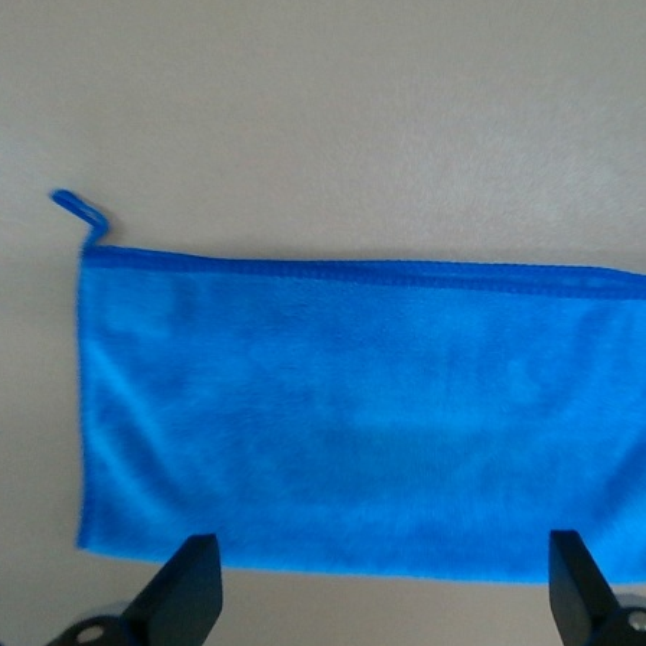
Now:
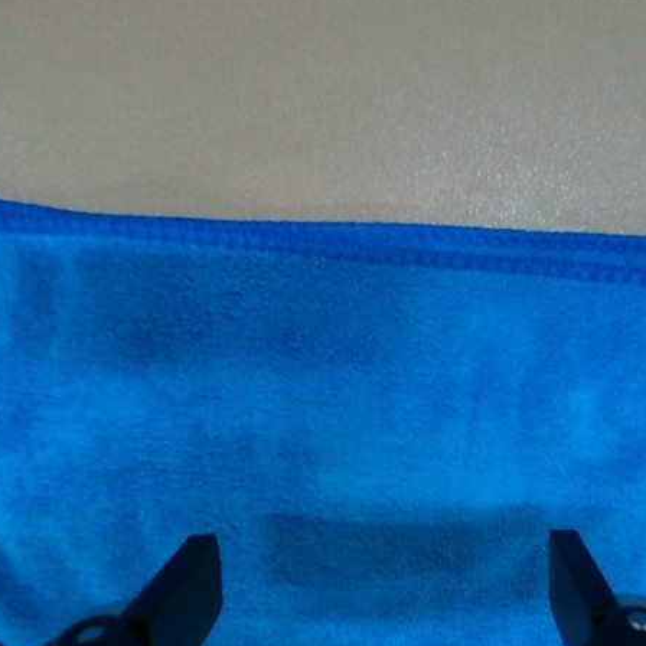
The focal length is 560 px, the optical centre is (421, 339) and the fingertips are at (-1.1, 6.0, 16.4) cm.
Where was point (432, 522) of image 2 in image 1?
[424, 443]
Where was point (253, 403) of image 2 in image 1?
[313, 371]
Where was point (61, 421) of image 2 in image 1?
[200, 384]
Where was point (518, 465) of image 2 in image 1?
[477, 407]
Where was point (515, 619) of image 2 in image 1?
[477, 505]
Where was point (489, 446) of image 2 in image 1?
[459, 396]
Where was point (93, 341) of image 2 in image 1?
[218, 335]
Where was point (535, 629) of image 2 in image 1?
[491, 512]
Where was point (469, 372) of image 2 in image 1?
[445, 350]
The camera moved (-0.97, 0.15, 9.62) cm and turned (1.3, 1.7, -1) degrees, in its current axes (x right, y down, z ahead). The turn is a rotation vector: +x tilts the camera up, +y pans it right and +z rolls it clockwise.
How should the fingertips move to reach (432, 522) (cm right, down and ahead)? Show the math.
Same point in image 1: (424, 443)
Lens distortion: small
Without the rotation = (424, 443) rotated by (-1.3, -1.7, 1) degrees = (405, 456)
Parallax in y = 456 − 522 = -66 px
Pixels from centre = 456 − 339 = 117 px
Depth = (focal length × move down − pixels from centre × move ahead) ÷ parallax = (560 × 0.15 − 117 × 9.62) ÷ (-66) = (84 − 1125.54) ÷ (-66) = -1041.54 ÷ (-66) = 15.8 cm
Right of the camera = (x − centre x) × depth ÷ focal length = (432 − 421) × 15.8 ÷ 560 = 0.3 cm
Down from the camera = (y − centre y) × depth ÷ focal length = (522 − 339) × 15.8 ÷ 560 = 5.2 cm
Offset = (right, down, depth) − fingertips = (0.3, 5.2, 15.8) − (-1.1, 6.0, 16.4) = (1.4, -0.8, -0.6) cm
Would closing now pinch that exact spot? yes
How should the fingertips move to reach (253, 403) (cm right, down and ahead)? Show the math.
Same point in image 1: (313, 371)
Lens distortion: small
Without the rotation = (313, 371) rotated by (-1.3, -1.7, 1) degrees = (295, 382)
Parallax in x = 295 − 253 = 42 px
Pixels from centre = 295 − 421 = -126 px
Depth = (focal length × move right − pixels from centre × move ahead) ÷ parallax = (560 × (-0.97) − (-126) × 9.62) ÷ 42 = (-543.2 − (-1212.12)) ÷ 42 = 668.92 ÷ 42 = 15.9 cm
Right of the camera = (x − centre x) × depth ÷ focal length = (253 − 421) × 15.9 ÷ 560 = -4.8 cm
Down from the camera = (y − centre y) × depth ÷ focal length = (403 − 339) × 15.9 ÷ 560 = 1.8 cm
Offset = (right, down, depth) − fingertips = (-4.8, 1.8, 15.9) − (-1.1, 6.0, 16.4) = (-3.7, -4.2, -0.5) cm
Would closing now pinch that exact spot? no
